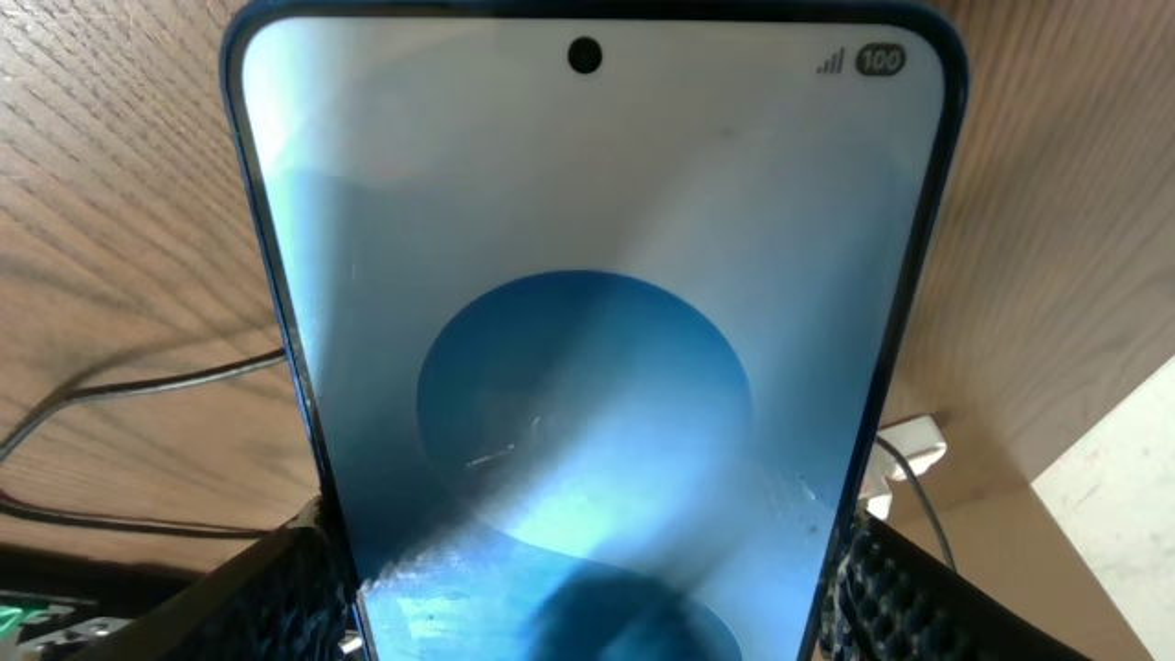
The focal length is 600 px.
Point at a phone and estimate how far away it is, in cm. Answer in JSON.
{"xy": [593, 199], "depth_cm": 6.8}
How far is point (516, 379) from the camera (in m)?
0.079
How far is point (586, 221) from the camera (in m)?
0.070
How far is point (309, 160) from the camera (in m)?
0.067
